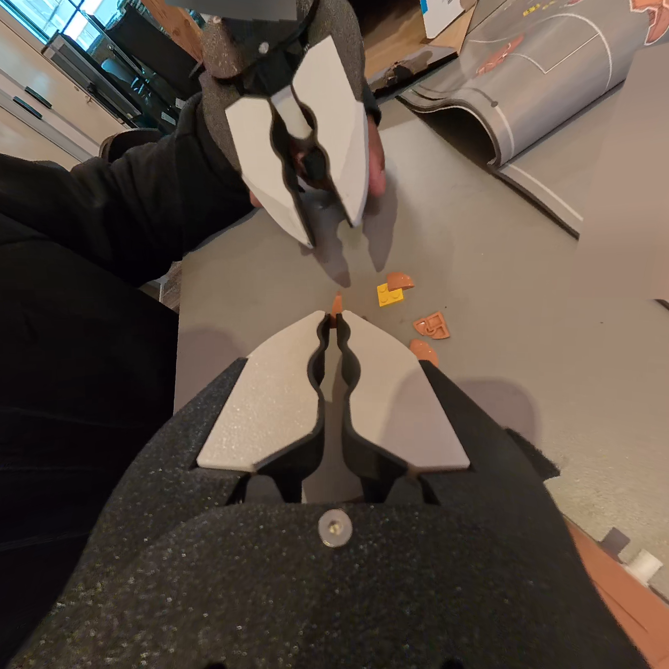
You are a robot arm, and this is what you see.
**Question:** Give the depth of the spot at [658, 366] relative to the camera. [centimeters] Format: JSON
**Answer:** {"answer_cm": 10.9}

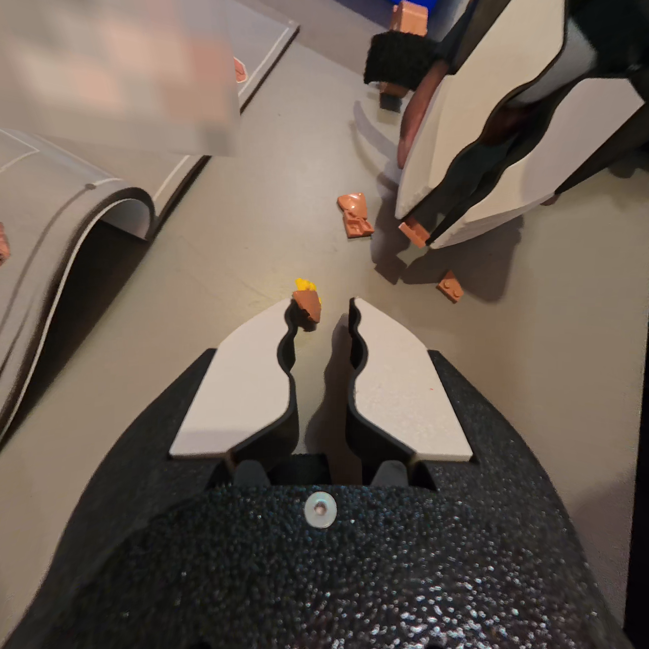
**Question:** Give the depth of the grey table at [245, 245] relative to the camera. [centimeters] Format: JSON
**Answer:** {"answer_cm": 15.3}

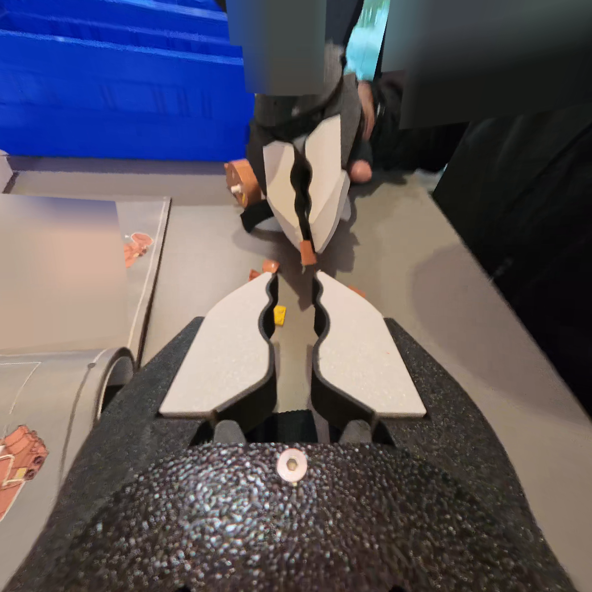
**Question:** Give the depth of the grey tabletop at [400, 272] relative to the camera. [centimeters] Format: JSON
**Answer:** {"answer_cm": 24.6}

